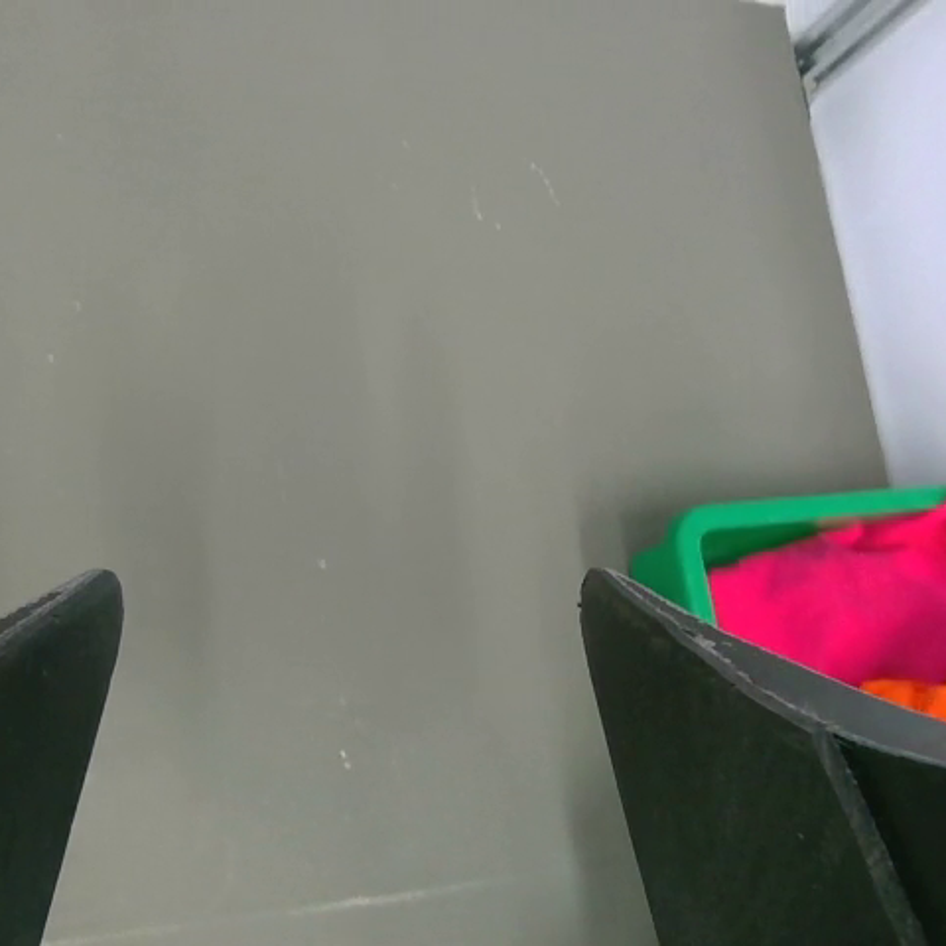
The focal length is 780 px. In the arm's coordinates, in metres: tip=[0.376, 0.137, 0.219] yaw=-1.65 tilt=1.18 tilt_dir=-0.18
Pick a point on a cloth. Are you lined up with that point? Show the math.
Cloth: pixel (887, 600)
Where the gripper would land if lowered straight down: (239, 655)
Gap right in the image: about 0.292 m
Gap up in the image: about 0.027 m
Image right, in the arm's axes = (cos(yaw), sin(yaw)) = (cos(-1.65), sin(-1.65)) = (-0.079, -0.997)
Image up, in the arm's axes = (-sin(yaw), cos(yaw)) = (0.997, -0.079)
Move = gap right * image right + gap up * image up = 0.292 * (-0.079, -0.997) + 0.027 * (0.997, -0.079) = (0.004, -0.293) m
Target = tip + move = (0.376, 0.137) + (0.004, -0.293) = (0.380, -0.156) m
Distance to move = sqrt(0.004^2 + (-0.293)^2) = 0.293 m
Lined up (within 0.02 m)? 0.293 >= 0.02, so no
